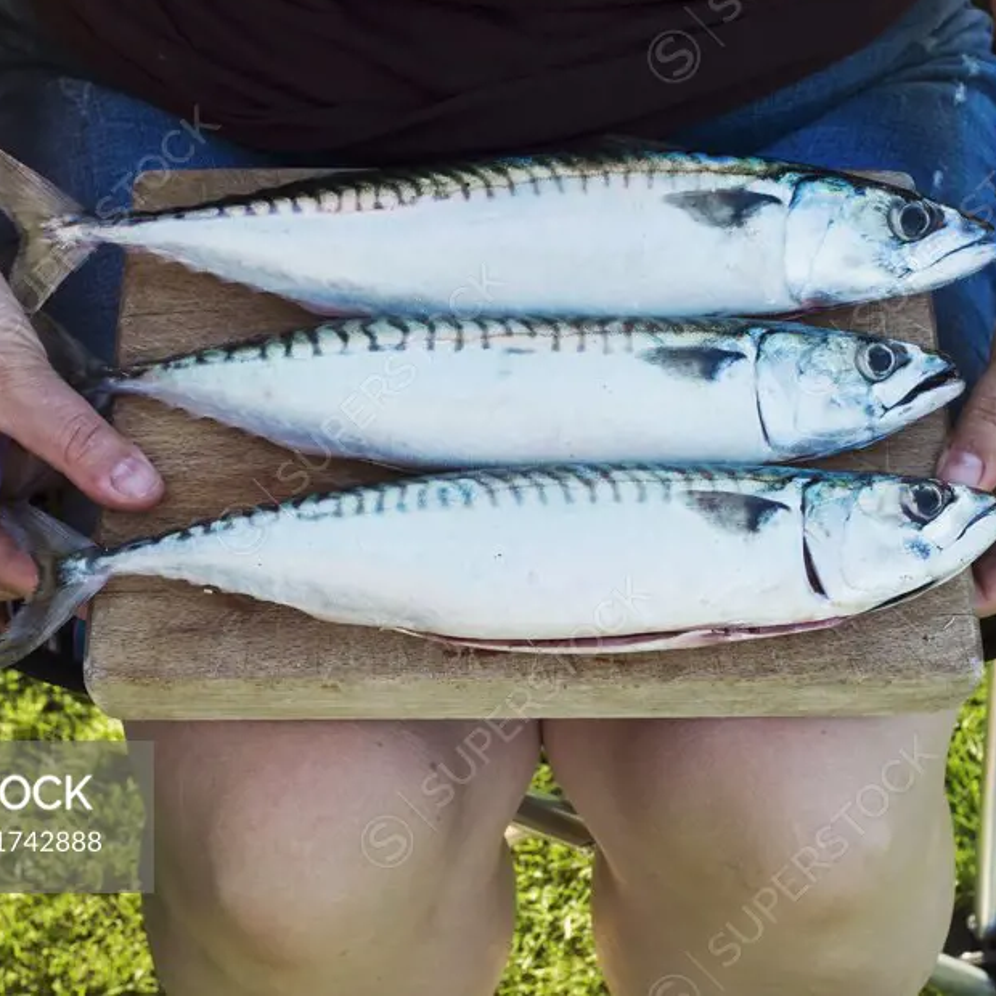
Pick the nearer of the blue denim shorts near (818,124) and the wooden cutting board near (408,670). The wooden cutting board.
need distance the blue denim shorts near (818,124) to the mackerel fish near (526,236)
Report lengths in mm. 143 mm.
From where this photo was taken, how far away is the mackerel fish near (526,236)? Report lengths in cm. 83.8 cm.
